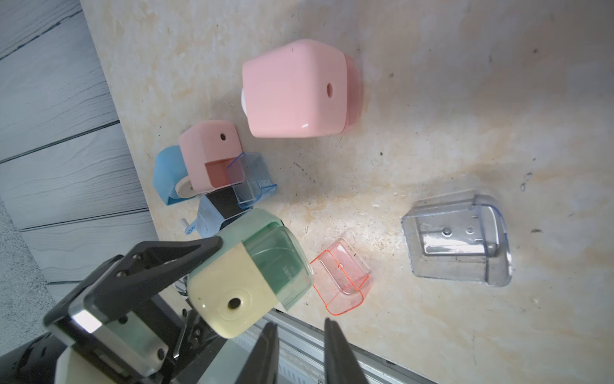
TCP approach offset of the pencil sharpener located at (226, 299) (meters): 0.040
the pencil sharpener located at (226, 299) offset left or right of the jaws (meters; use signs: + is right): -0.052
